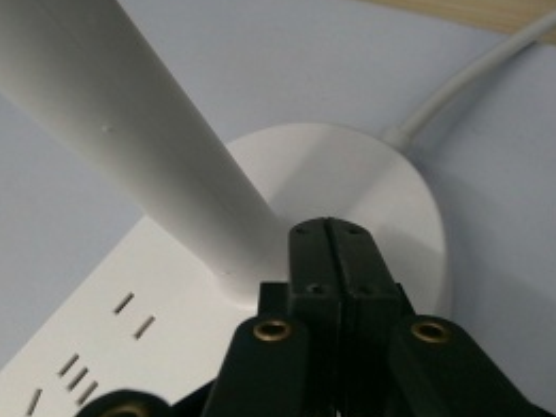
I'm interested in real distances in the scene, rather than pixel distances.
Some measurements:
Euclidean the point at (152, 18)–the point at (45, 120) = 0.245 m.
the point at (184, 228) distance to camera = 0.100 m.
true distance the point at (399, 273) to the point at (192, 22) = 0.212 m.
